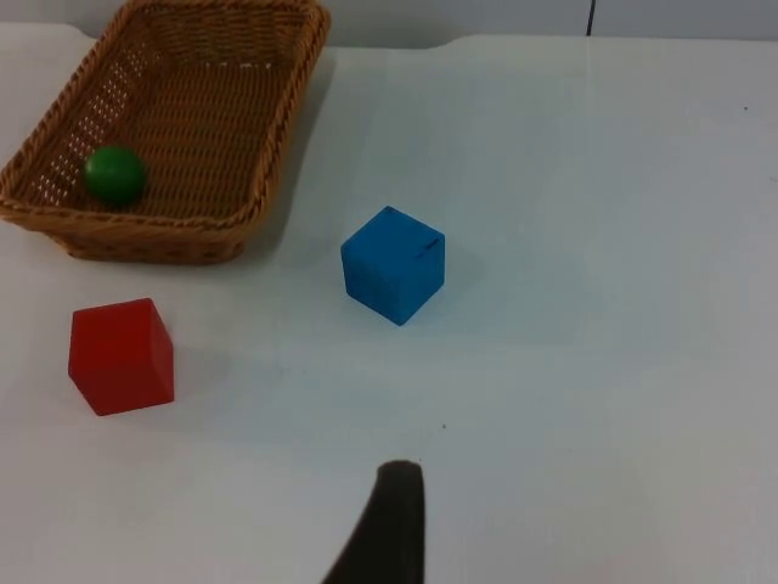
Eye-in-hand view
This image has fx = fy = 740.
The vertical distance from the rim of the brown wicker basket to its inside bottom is 5.4 centimetres.
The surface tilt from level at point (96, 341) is 2°.
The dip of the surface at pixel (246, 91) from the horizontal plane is 1°.
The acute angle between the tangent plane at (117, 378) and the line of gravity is 5°.
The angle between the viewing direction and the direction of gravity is 42°.
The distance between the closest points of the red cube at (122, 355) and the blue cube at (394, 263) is 11.7 centimetres.
